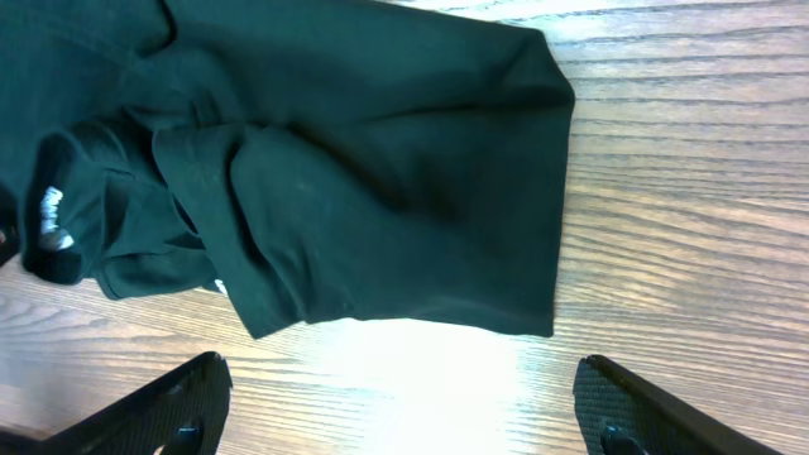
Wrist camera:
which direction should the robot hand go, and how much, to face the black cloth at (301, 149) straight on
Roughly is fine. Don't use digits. Left: two inches, up: one inch.
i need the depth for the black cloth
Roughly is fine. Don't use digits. Eight inches.
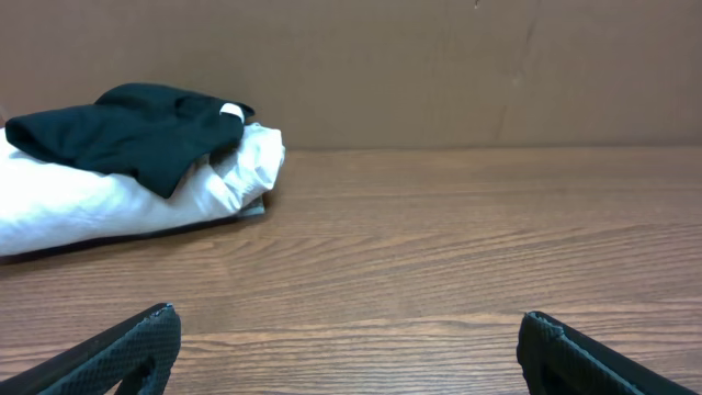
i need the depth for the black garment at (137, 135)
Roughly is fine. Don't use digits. Fifteen inches.
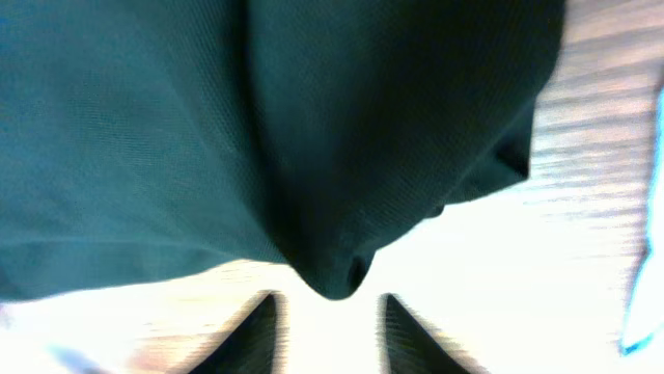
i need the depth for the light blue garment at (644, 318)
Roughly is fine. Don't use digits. Six inches.
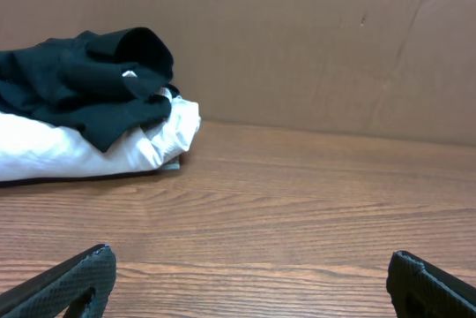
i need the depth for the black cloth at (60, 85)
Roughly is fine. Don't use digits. Thirteen inches.
